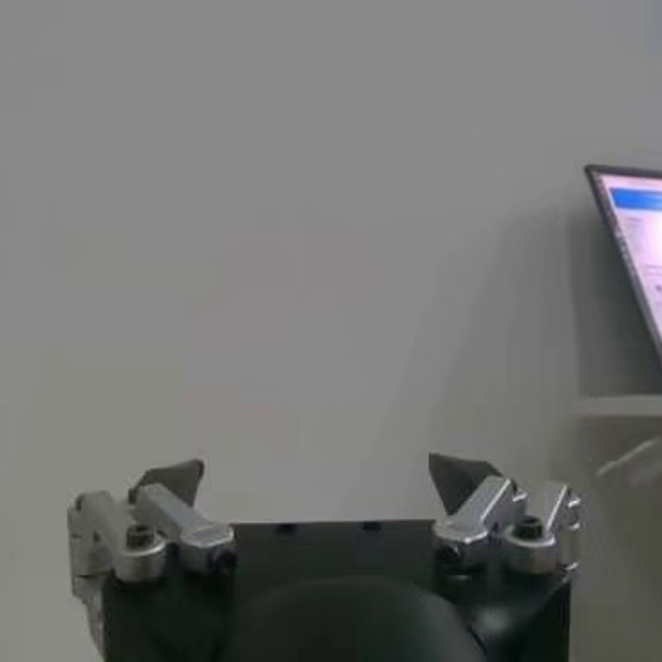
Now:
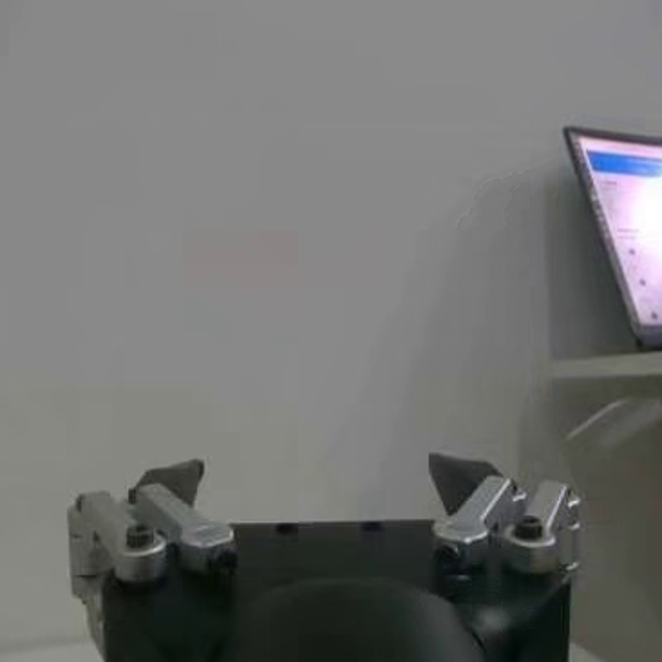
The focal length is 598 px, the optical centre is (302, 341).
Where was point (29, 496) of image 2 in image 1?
[65, 537]
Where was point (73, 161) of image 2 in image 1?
[108, 210]
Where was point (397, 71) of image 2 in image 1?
[419, 115]
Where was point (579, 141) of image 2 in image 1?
[602, 179]
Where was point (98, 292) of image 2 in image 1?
[132, 336]
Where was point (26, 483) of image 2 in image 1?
[62, 525]
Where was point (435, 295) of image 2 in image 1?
[461, 333]
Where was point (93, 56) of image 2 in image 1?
[127, 110]
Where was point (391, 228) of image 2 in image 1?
[417, 268]
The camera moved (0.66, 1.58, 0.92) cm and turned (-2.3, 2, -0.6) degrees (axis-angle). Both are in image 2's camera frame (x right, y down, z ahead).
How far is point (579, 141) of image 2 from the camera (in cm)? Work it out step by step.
Match in image 1: (602, 179)
Lens distortion: small
With the camera's turn undone = (602, 179) rotated by (2.3, -2, 0.6) degrees = (581, 159)
Disparity in y = 159 - 141 = 18 px
Pixels from centre = 159 - 341 = -182 px
Depth = (focal length × move down - pixels from centre × move ahead) / disparity = (598 × 1.58 - (-182) × 0.92) / 18 = (944.84 - (-167.44)) / 18 = 1112.28 / 18 = 61.8 cm
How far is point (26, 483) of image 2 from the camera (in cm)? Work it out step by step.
Match in image 1: (62, 525)
Lens distortion: small
With the camera's turn undone = (62, 525) rotated by (2.3, -2, 0.6) degrees = (39, 499)
Disparity in y = 499 - 483 = 16 px
Pixels from centre = 499 - 341 = 158 px
Depth = (focal length × move down - pixels from centre × move ahead) / disparity = (598 × 1.58 - 158 × 0.92) / 16 = (944.84 - 145.36) / 16 = 799.48 / 16 = 50.0 cm
